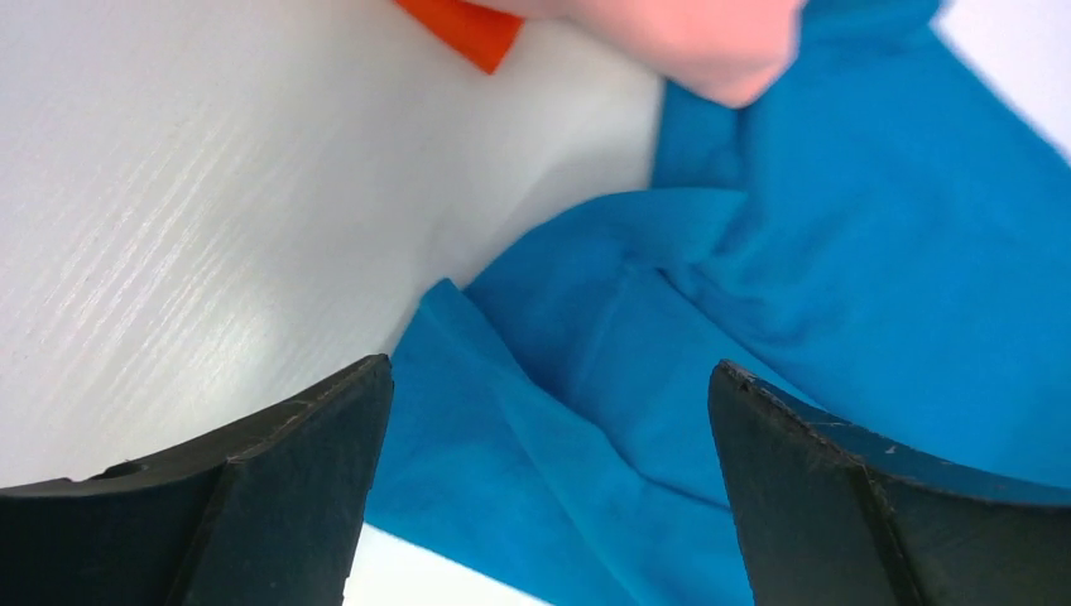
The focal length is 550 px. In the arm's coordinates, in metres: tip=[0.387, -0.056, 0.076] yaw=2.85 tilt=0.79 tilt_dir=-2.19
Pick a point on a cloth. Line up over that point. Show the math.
Cloth: at (835, 251)
Where the gripper would land: (494, 333)
Offset right in the picture: about 0.160 m
Offset up in the picture: about 0.029 m
Picture right, in the arm's axes = (cos(yaw), sin(yaw)) = (cos(2.85), sin(2.85)) = (-0.958, 0.287)
Picture up, in the arm's axes = (-sin(yaw), cos(yaw)) = (-0.287, -0.958)
Move = offset right * picture right + offset up * picture up = 0.160 * (-0.958, 0.287) + 0.029 * (-0.287, -0.958) = (-0.162, 0.018) m
New position = tip + move = (0.387, -0.056) + (-0.162, 0.018) = (0.225, -0.038) m
Distance to move = sqrt((-0.162)^2 + 0.018^2) = 0.163 m
Already lined up (within 0.02 m)? 0.163 >= 0.02, so no
